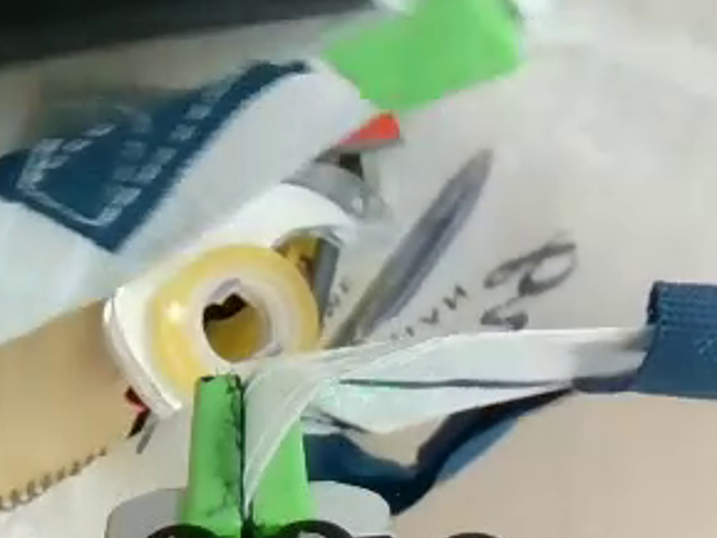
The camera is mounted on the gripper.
Estimate, in the real 3D scene, the distance from the point at [638, 405] to the point at [611, 440]. Use inches.

0.8

What is the distance between the camera and the point at [244, 445] (inches)?

5.0

In this photo, does the point at [574, 487] lie less than 6.7 inches from the point the shot was taken from? (yes/no)

no

If I'm looking through this camera, how far away is the point at [432, 509] (inches)?

15.6

Could you estimate how far the point at [581, 479] is from the camera (inches)?

16.0

Compute the depth of the point at [611, 440] in camera coordinates. Use inches.

15.9

camera to the point at [638, 405] distance pls
Use inches.

15.8

